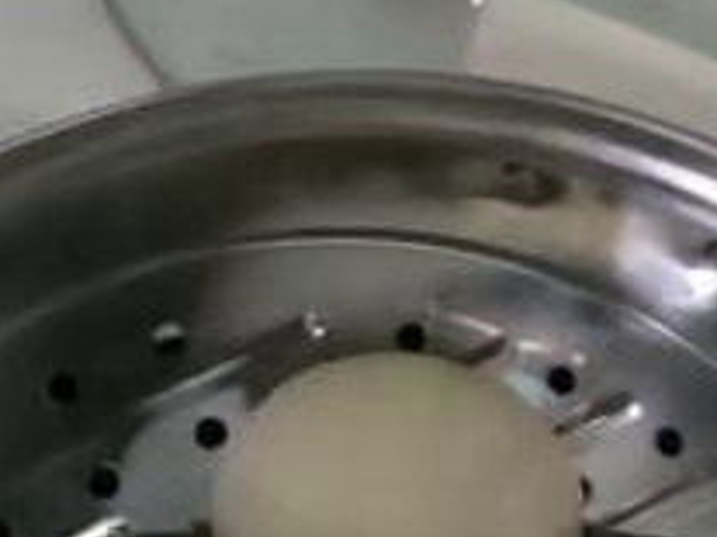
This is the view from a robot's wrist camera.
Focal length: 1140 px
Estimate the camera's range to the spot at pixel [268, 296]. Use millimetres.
It's about 257 millimetres away.
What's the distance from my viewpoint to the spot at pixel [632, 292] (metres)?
I'd say 0.260 metres.
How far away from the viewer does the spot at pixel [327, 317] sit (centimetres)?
Its depth is about 25.8 centimetres.
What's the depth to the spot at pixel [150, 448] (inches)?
10.0 inches, roughly.
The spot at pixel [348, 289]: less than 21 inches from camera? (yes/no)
yes
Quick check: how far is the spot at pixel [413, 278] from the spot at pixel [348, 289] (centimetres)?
approx 1.5 centimetres
